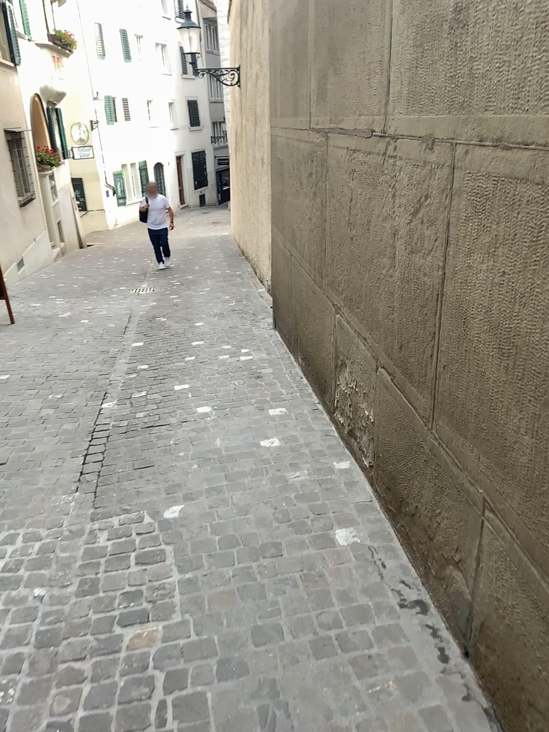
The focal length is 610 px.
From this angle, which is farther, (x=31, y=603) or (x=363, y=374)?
(x=363, y=374)

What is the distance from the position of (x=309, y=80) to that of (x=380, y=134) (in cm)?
155

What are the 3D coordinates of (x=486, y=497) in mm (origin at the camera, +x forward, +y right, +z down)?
(1628, 569, 373)

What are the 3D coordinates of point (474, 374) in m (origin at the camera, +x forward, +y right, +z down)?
(1.64, 0.54, 0.04)

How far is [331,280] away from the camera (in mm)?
3365

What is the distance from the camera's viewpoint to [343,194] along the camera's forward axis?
2.93m

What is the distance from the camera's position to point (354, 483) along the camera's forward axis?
2885mm

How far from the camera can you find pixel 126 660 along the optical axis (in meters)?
1.95

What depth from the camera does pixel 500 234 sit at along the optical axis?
4.70 ft

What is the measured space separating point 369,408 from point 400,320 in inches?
25.8

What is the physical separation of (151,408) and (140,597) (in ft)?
6.28

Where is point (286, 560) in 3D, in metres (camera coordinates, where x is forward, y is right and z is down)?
(2.37, 0.05, 0.79)

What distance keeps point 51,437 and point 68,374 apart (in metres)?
1.22

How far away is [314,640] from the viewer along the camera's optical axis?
1960mm

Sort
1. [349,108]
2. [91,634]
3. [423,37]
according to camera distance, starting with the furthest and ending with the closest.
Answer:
[349,108] → [91,634] → [423,37]

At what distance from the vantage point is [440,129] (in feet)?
5.72

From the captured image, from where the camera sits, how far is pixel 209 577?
7.57 feet

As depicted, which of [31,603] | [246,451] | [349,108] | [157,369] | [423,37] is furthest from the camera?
[157,369]

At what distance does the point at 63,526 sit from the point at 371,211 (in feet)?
6.34

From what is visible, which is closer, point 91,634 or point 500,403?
point 500,403

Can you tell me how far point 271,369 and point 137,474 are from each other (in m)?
1.71

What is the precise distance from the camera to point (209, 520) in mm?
2691

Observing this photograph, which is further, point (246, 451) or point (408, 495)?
point (246, 451)
